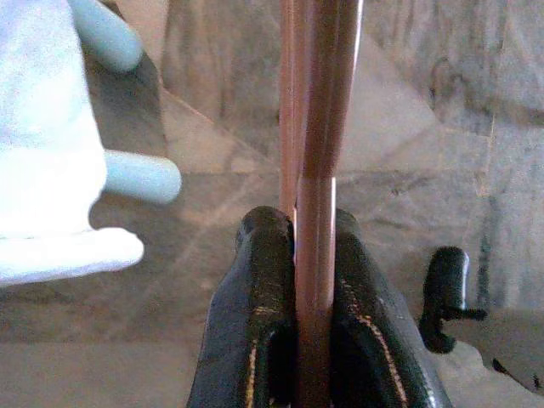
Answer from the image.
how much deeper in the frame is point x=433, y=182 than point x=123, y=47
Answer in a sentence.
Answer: The gap is 0.091 m.
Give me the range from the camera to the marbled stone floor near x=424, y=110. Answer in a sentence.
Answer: The depth is 0.631 m.
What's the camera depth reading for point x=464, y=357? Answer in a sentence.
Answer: I'd estimate 0.648 m.
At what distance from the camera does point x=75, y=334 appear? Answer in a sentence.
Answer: The depth is 0.634 m.
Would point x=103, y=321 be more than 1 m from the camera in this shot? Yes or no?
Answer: no
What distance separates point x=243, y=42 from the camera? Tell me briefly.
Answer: 0.614 m or so.
